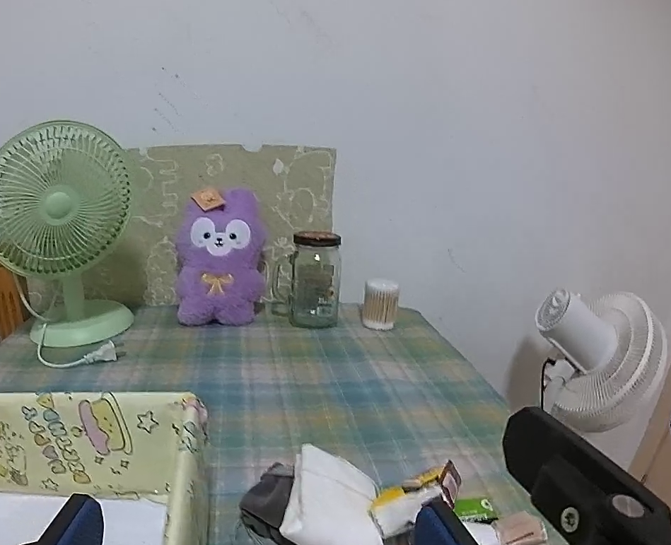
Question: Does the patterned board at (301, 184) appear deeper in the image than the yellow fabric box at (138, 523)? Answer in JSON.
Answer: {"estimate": true}

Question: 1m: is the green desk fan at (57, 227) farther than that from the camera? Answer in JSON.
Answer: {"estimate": false}

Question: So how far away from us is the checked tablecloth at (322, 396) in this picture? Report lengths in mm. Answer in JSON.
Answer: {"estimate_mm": 460}

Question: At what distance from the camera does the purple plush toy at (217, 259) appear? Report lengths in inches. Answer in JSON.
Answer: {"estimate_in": 24.9}

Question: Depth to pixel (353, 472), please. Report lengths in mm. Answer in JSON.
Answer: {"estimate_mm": 280}

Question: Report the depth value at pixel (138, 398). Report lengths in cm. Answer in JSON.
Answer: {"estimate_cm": 24.6}

